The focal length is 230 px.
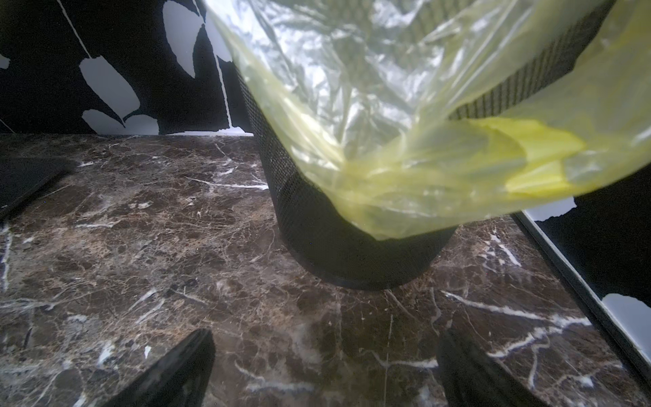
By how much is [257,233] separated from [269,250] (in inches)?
1.12

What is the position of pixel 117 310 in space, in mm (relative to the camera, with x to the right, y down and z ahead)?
(-181, 85, 201)

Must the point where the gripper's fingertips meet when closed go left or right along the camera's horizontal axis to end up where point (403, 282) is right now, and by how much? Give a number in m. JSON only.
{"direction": "right", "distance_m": 0.075}

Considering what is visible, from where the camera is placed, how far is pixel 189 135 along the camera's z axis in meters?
0.42

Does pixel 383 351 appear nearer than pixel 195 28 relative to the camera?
Yes

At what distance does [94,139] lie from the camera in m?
0.42

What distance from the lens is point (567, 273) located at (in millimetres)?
224

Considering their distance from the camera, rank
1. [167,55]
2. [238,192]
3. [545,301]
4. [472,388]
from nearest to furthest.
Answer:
[472,388] < [545,301] < [238,192] < [167,55]

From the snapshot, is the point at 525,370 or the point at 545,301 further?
the point at 545,301

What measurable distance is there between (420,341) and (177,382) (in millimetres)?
170

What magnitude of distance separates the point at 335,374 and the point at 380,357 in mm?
36

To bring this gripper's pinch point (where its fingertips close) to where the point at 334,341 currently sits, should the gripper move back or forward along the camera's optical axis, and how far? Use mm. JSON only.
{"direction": "forward", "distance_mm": 85}

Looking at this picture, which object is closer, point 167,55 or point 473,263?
point 473,263

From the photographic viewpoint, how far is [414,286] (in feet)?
0.69

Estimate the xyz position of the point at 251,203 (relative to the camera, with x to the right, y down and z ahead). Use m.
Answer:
(-0.091, -0.005, 0.295)

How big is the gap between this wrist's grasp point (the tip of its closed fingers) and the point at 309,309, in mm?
108

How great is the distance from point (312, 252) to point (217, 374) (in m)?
0.11

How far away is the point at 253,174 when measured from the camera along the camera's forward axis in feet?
1.11

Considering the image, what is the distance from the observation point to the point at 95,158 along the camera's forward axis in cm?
37.2

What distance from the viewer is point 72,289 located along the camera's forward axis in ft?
0.70

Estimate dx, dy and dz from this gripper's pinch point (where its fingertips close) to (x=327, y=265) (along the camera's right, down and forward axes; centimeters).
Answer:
(0.4, -0.2, 11.3)

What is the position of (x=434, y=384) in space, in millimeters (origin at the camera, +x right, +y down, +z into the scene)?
(79, 116, 160)

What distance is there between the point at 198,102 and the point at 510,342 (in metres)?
0.52

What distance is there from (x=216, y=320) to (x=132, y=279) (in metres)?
0.10

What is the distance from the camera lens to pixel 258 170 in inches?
13.52

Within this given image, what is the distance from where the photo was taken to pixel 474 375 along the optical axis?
0.232ft

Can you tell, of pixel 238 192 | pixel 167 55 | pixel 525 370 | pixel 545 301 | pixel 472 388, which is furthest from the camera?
pixel 167 55
